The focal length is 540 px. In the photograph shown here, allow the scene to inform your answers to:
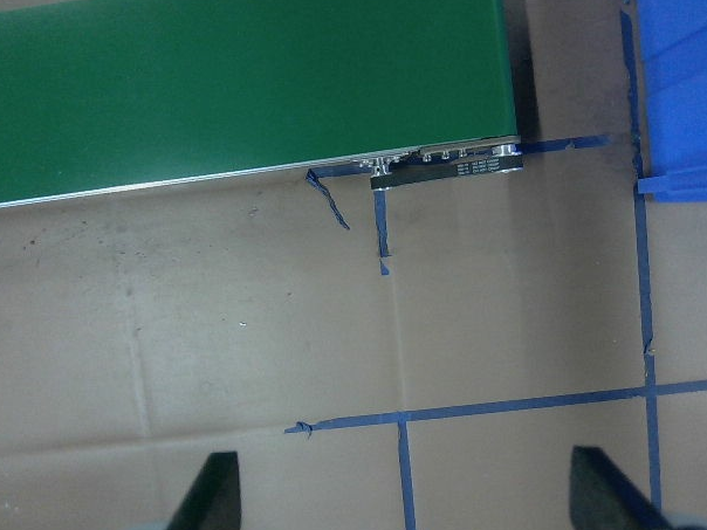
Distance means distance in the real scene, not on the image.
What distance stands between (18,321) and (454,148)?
0.439 m

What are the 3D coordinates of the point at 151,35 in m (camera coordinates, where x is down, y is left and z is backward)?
(-0.182, 0.160, -0.433)

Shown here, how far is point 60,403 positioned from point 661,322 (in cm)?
58.3

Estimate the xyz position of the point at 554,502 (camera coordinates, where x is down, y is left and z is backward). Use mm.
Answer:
(232, -196, -527)

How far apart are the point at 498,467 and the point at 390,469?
4.11 inches

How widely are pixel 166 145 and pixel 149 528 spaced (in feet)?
1.235

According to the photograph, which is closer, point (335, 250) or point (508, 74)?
point (508, 74)

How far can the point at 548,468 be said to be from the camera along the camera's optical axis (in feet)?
1.721

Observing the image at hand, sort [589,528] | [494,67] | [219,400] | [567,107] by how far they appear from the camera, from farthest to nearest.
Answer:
[219,400] > [567,107] > [494,67] > [589,528]

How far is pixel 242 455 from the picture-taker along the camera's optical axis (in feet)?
1.747

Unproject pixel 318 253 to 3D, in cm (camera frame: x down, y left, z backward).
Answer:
(-1.1, 3.2, -51.3)

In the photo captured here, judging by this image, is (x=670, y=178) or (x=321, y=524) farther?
(x=321, y=524)

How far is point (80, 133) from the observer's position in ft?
1.442

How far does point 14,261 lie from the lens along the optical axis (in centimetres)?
52.2

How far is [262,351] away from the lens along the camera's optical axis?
1.716 feet

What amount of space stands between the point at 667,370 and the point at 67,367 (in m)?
0.577

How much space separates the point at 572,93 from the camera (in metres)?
0.493

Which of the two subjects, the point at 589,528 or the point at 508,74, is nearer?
the point at 589,528

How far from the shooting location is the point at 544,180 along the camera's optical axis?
50.1 cm

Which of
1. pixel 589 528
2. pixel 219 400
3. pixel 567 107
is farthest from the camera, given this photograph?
pixel 219 400

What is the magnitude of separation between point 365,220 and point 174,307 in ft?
0.654

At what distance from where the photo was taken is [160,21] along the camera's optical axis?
1.415 ft

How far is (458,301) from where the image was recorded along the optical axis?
514 millimetres
